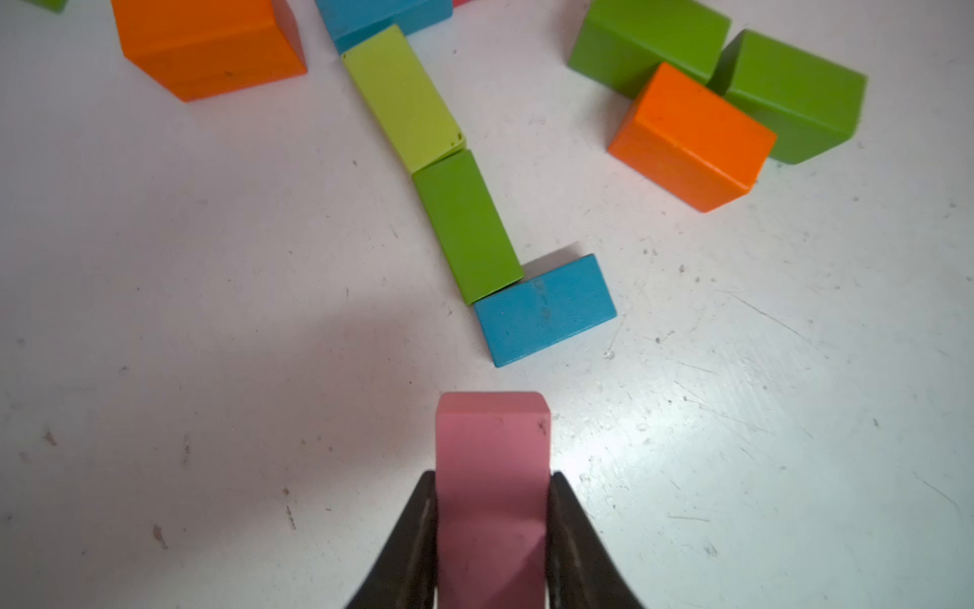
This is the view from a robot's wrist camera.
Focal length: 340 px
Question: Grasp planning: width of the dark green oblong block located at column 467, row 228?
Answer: Looks like 2.8 cm.

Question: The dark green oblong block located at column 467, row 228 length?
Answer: That's around 6.0 cm.

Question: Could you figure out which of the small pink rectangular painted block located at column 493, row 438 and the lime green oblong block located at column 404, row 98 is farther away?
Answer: Probably the lime green oblong block.

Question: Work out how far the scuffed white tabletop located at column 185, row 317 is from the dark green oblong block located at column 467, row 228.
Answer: Looks like 13.5 cm.

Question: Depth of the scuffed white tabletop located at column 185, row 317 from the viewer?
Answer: It's 15.5 cm away.

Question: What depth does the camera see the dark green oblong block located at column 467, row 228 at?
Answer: Looks like 15.1 cm.

